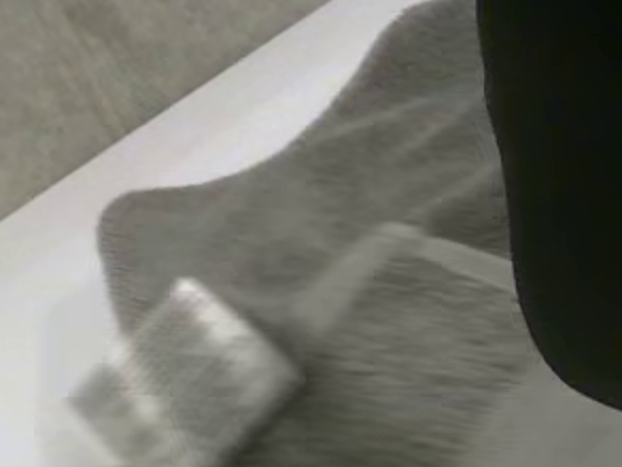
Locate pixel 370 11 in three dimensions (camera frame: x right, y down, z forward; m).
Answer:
(0.047, -0.184, 0.707)

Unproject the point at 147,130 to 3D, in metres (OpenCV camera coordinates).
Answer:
(-0.144, -0.090, 0.721)

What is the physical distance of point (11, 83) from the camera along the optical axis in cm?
67.8

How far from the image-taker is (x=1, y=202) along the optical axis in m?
0.688

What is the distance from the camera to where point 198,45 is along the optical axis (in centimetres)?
76.2

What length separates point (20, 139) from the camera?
2.262 feet

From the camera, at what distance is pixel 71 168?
2.349ft

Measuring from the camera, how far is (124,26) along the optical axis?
0.722m

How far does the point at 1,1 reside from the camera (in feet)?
2.173

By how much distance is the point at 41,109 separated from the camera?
2.279 ft

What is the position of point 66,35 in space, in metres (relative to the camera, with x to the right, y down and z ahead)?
(-0.210, -0.172, 0.696)

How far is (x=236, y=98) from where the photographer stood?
67.3 cm
